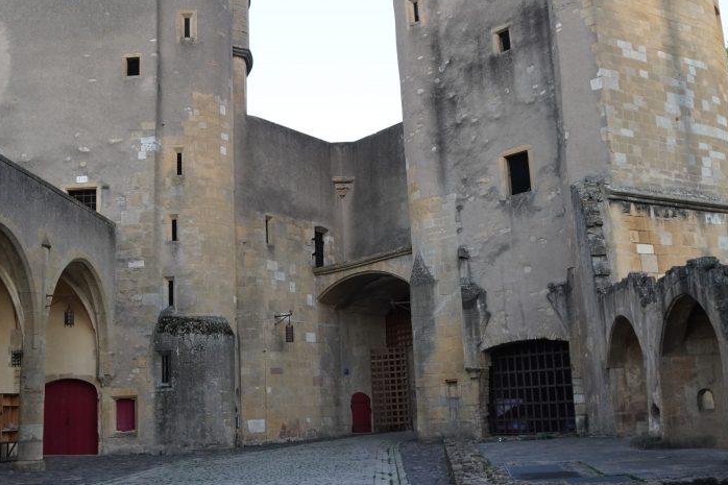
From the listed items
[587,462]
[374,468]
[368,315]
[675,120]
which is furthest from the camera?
[368,315]

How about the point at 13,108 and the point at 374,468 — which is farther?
the point at 13,108

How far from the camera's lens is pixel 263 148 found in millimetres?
23982

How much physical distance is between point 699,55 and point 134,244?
1307 centimetres

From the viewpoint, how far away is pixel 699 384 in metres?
12.1

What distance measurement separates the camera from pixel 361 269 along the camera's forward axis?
23.4 meters

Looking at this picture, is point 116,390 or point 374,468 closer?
point 374,468

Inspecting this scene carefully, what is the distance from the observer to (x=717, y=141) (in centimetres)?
1892

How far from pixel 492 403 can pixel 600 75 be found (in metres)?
6.99

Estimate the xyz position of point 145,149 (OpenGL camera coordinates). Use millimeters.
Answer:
(-5230, 2220, -21450)

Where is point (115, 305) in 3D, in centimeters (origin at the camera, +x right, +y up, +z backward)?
(-572, -144, -2067)

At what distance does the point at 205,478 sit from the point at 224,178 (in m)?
10.2

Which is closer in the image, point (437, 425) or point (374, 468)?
point (374, 468)

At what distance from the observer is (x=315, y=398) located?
23.9 m

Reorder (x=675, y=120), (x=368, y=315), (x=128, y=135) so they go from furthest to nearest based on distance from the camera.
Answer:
(x=368, y=315) > (x=128, y=135) > (x=675, y=120)

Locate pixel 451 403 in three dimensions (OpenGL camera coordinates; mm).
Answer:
(1825, -3382, -19395)

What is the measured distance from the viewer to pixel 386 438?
22.4 metres

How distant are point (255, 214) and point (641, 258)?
1018cm

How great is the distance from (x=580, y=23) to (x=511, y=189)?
362 cm

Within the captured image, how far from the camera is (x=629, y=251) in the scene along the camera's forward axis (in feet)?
54.6

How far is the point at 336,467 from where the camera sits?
46.9 feet

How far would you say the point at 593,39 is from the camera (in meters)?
17.7

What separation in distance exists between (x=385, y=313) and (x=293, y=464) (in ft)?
39.7
